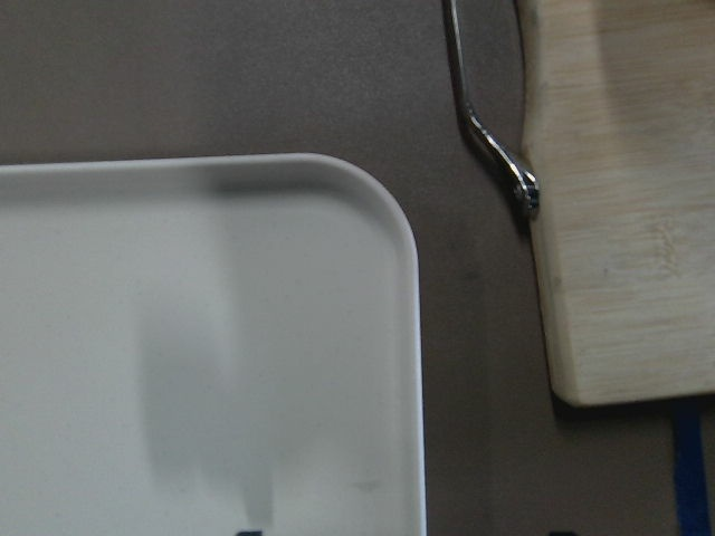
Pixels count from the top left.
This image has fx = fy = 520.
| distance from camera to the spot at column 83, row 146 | 17.2 cm |
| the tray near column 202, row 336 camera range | 16.8 cm |
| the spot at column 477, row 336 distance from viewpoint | 16.5 cm |
